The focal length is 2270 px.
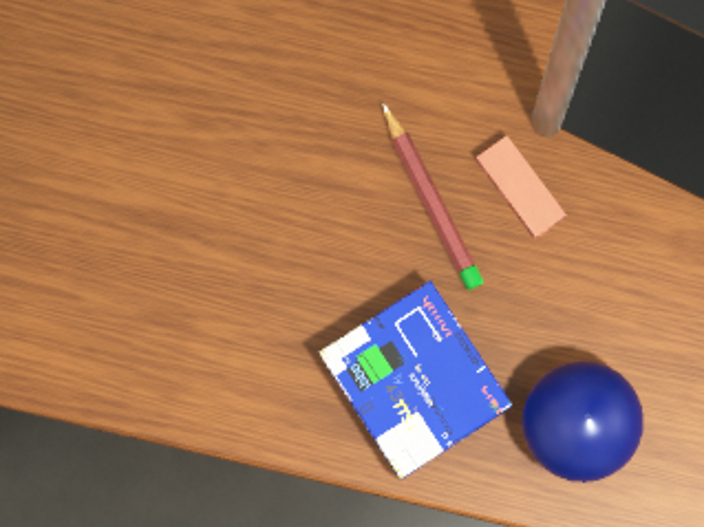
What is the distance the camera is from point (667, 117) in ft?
4.267

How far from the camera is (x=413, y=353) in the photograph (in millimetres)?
1262

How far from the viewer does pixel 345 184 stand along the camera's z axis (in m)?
1.304

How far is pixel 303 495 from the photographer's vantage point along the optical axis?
6.519 ft

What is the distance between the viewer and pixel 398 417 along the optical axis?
1.257 m

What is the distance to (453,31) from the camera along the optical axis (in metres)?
1.315

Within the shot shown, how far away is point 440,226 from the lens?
1289mm
